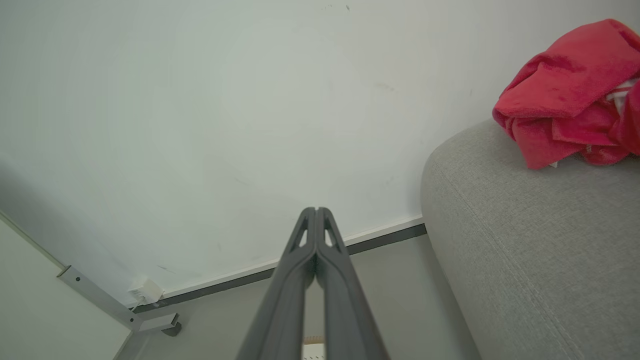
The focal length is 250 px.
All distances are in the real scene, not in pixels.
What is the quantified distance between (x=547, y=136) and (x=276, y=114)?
479mm

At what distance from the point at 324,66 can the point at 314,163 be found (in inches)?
8.62

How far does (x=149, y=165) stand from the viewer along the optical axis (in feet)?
2.134

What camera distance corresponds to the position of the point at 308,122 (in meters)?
0.564

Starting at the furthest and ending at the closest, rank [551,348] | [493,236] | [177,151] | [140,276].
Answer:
[140,276]
[177,151]
[493,236]
[551,348]

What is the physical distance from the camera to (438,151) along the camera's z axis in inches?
16.82

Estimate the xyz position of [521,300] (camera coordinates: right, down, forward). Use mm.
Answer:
(180, 90, 206)

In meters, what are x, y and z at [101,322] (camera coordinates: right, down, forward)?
(-0.691, 0.394, 0.751)

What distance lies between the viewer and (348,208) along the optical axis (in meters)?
0.691

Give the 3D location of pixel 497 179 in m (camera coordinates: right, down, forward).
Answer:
(0.221, -0.025, 0.291)

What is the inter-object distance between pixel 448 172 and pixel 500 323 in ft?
0.719

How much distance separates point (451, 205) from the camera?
1.122ft

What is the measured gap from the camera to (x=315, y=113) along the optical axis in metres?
0.552

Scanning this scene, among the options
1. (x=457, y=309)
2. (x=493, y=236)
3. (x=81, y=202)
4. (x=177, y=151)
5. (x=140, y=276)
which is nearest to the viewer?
(x=493, y=236)

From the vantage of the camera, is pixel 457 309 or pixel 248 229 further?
pixel 248 229

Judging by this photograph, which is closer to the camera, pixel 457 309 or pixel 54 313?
pixel 457 309

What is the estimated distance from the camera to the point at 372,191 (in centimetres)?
65.6

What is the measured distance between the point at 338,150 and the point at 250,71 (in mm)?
260

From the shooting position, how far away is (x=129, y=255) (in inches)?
33.66

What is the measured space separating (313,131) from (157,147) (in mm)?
406

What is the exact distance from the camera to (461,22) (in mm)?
441

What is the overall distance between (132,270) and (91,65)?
70.9 centimetres
